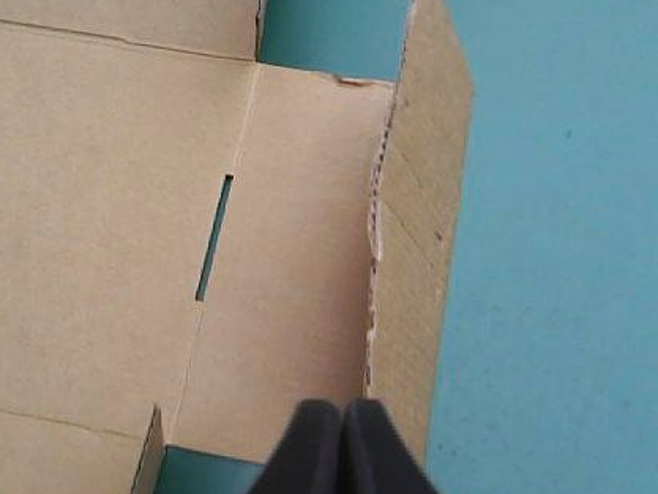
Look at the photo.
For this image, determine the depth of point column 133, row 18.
It's about 0.390 metres away.
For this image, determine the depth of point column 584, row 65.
It's about 0.380 metres away.
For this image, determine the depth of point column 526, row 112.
It's about 0.371 metres away.
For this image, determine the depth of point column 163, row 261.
It's about 0.348 metres away.
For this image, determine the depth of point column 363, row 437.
It's about 0.103 metres away.
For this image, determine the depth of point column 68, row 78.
It's about 0.379 metres away.
